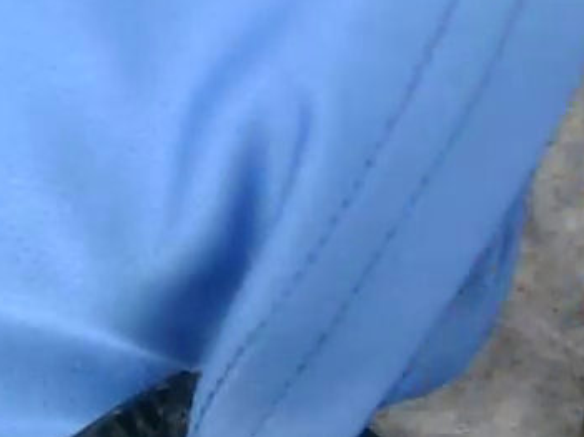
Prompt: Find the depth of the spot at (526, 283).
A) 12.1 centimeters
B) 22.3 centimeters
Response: A)

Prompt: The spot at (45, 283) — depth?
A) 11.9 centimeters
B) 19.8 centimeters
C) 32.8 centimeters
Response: A)

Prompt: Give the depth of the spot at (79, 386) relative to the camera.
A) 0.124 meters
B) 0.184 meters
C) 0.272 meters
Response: A)

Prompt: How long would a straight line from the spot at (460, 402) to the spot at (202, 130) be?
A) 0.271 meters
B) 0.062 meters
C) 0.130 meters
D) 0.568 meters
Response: B)

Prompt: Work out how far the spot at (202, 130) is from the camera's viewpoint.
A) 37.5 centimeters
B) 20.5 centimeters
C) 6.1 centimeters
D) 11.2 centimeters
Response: D)

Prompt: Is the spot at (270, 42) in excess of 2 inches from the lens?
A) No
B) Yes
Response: B)

